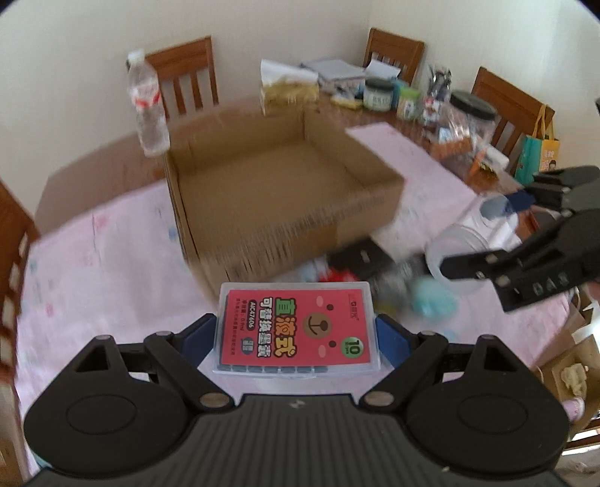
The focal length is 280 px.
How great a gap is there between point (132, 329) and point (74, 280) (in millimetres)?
144

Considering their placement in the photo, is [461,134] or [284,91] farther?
[284,91]

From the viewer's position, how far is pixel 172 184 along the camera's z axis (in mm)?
313

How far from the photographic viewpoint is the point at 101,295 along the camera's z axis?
11.23 inches

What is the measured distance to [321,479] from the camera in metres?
0.036

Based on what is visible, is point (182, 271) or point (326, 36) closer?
point (182, 271)

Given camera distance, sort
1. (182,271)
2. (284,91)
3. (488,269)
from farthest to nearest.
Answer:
(284,91), (182,271), (488,269)

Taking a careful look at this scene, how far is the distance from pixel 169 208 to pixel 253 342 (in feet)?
1.054

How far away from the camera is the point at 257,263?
0.894ft

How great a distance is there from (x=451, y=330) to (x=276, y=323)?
0.222 metres

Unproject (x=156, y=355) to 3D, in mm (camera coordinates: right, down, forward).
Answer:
(-44, 33, 76)

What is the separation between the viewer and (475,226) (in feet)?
0.545

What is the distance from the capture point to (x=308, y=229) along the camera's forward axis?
274mm

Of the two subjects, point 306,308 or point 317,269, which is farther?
point 317,269

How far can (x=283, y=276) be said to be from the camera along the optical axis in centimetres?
31.1

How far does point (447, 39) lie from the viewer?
0.851 m

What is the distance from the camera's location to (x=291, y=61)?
4.033 ft

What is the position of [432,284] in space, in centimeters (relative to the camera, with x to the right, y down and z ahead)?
(14.7, 3.6, 27.7)

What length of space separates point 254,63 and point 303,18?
0.364 m

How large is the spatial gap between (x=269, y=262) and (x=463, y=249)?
0.598 feet

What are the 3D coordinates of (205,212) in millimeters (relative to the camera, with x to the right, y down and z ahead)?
(-122, -52, 356)

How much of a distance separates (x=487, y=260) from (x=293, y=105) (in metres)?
0.562

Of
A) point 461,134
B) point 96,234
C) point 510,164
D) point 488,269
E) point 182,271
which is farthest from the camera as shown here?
point 510,164
